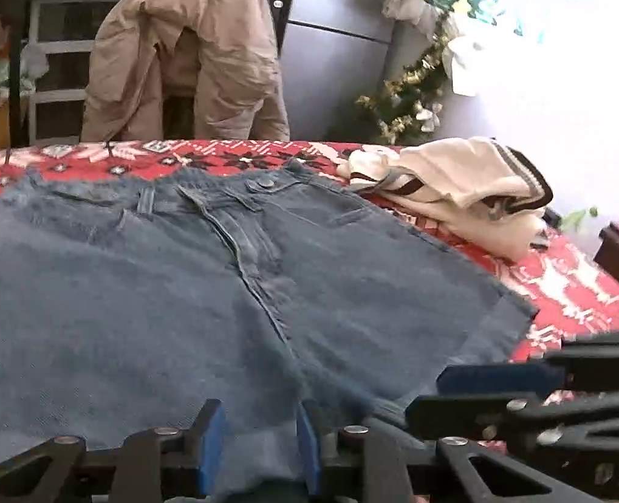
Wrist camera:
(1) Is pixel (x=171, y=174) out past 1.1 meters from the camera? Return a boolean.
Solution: false
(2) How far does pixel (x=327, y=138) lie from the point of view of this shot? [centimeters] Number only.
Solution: 191.1
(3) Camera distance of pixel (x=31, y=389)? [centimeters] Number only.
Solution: 19.5
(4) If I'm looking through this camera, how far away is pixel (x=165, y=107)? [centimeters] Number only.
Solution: 121.1
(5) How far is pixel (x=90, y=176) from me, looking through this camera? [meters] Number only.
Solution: 0.448
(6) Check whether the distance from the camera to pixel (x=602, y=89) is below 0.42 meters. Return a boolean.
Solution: false
